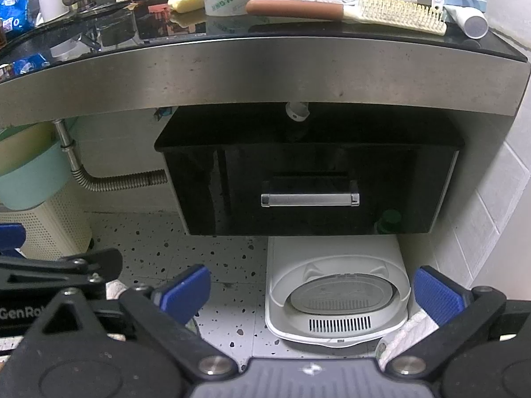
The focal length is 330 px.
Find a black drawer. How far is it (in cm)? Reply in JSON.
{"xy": [355, 168], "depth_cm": 48.0}
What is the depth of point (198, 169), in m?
0.470
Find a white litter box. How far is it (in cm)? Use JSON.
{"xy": [333, 290], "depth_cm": 65.0}
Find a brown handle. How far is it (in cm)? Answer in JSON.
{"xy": [260, 7], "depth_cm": 29.7}
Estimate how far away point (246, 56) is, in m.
0.289
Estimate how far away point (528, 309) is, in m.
0.076
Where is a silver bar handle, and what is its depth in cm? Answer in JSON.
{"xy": [338, 198], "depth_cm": 47.9}
